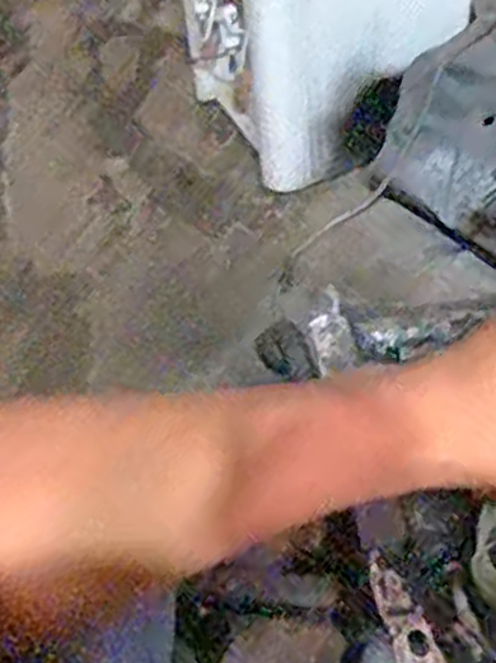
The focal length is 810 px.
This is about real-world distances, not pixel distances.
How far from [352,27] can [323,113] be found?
12.5cm

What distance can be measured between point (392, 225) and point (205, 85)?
0.377 metres

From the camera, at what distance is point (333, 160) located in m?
1.111

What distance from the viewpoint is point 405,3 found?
99.1 cm

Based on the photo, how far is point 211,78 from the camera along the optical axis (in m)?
1.219

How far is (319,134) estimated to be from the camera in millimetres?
1090

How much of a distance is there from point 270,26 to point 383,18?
0.475 ft

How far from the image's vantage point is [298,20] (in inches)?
38.54

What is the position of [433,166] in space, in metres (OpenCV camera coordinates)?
(0.244, -0.219, 1.056)

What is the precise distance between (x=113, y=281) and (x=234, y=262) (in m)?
0.171

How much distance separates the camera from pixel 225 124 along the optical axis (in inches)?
49.59

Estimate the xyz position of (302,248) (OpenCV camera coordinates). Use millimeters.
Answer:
(75, -117, 1120)

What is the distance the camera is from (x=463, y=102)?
3.380 ft

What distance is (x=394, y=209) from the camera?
1.110 meters

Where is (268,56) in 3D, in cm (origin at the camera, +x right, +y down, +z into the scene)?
(2.8, -35.8, 102.3)

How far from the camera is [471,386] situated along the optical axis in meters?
0.277

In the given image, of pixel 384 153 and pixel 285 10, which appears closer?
pixel 285 10

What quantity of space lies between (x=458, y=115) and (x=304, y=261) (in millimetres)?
282

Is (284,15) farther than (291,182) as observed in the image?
No

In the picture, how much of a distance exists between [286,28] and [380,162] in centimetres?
22.4

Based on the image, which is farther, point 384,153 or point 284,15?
point 384,153
